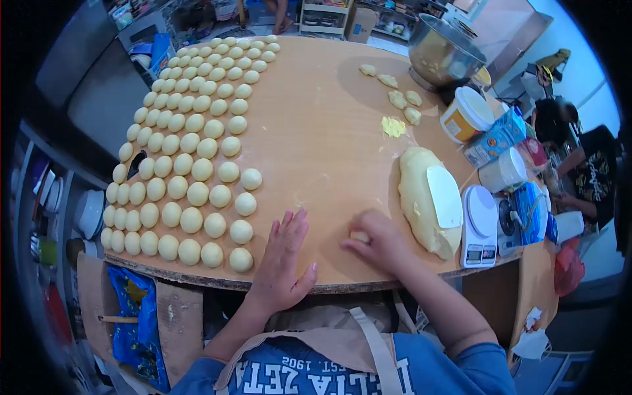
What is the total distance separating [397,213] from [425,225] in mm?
61

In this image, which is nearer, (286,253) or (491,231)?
(286,253)

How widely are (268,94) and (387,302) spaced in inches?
21.70

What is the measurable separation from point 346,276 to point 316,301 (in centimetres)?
10.8

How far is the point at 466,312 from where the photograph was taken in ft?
0.776

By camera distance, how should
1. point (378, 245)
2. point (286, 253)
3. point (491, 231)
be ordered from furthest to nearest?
point (491, 231), point (378, 245), point (286, 253)

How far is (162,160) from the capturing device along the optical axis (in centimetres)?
31.4

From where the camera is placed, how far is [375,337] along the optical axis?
0.671 feet

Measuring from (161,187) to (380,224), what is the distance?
41.3cm

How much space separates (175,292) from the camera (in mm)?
304

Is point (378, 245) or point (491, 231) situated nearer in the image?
point (378, 245)

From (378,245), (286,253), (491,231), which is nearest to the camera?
(286,253)

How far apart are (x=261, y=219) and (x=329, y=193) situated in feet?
0.418

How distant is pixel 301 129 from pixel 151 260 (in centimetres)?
40.7

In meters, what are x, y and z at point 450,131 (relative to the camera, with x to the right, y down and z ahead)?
(0.354, -0.200, 0.444)

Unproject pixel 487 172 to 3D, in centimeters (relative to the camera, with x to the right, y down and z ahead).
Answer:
(45.2, -8.9, 40.6)

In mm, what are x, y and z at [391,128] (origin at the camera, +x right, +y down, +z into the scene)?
(164, -178, 426)

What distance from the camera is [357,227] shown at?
30.8 centimetres

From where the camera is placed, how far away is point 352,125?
0.413 meters

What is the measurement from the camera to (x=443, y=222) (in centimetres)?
31.8

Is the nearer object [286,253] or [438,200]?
[286,253]

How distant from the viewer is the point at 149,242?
10.86 inches

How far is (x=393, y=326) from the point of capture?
310 millimetres
